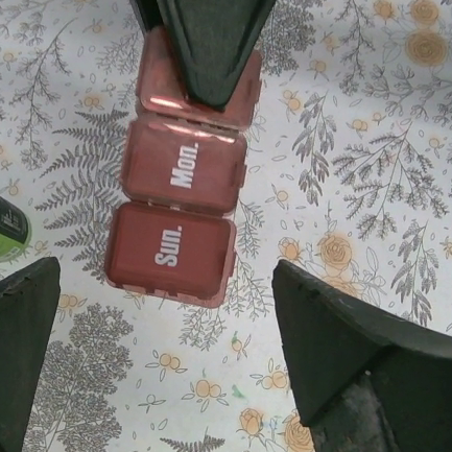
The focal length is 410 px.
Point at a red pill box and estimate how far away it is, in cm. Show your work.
Position in the image: (177, 213)
Edges: (109, 241), (233, 265)
Span in the image = sqrt((233 - 109)^2 + (265 - 241)^2) = 126 px
Real span: about 4.0 cm
Depth = focal length * real span / span in the image = 410 * 4.0 / 126 = 13.0 cm
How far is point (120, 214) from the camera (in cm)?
12.8
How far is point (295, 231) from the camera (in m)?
0.348
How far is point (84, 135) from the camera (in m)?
0.371
